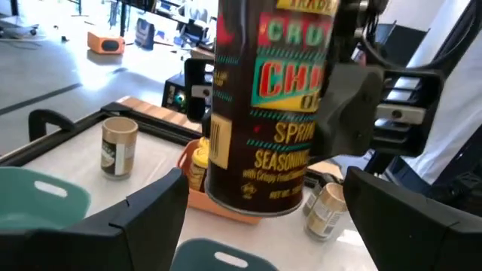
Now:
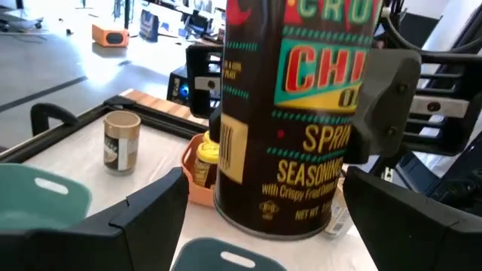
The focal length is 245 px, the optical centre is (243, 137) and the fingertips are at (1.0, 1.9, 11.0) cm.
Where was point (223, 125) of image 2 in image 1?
[212, 122]
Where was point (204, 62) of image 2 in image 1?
[200, 73]
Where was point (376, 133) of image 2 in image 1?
[346, 135]
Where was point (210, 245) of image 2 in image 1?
[205, 246]
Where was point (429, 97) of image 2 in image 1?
[393, 106]
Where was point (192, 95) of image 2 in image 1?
[189, 103]
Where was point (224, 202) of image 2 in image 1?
[212, 186]
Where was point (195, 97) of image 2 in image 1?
[192, 104]
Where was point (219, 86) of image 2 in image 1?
[212, 93]
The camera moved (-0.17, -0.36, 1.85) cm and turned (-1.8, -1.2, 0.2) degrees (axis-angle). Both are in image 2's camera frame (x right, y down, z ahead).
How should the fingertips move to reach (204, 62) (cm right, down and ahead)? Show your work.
Match in image 1: (200, 73)
Lens distortion: small
Without the rotation = (200, 73) rotated by (1.8, 1.2, -0.2) degrees = (205, 65)
Shift in y = 65 - 62 = 3 px, too small to triangulate
Depth by eye ≈ 19.0 cm
Right of the camera = (x - centre x) · depth / focal length = (204 - 243) · 19.0 / 245 = -3.0 cm
Down from the camera = (y - centre y) · depth / focal length = (62 - 137) · 19.0 / 245 = -5.8 cm
Offset = (right, down, depth) - fingertips = (-3.0, -5.8, 19.0) - (1.0, 1.9, 11.0) = (-4.0, -7.7, 8.0) cm
Between the fingers? no
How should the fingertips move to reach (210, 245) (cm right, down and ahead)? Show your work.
Match in image 1: (205, 246)
Lens distortion: small
Without the rotation = (205, 246) rotated by (1.8, 1.2, -0.2) degrees = (211, 237)
Shift in y = 237 - 245 = -8 px, too small to triangulate
Depth by eye ≈ 31.2 cm
Right of the camera = (x - centre x) · depth / focal length = (210 - 243) · 31.2 / 245 = -4.2 cm
Down from the camera = (y - centre y) · depth / focal length = (245 - 137) · 31.2 / 245 = 13.8 cm
Offset = (right, down, depth) - fingertips = (-4.2, 13.8, 31.2) - (1.0, 1.9, 11.0) = (-5.2, 11.9, 20.2) cm
Between the fingers? no
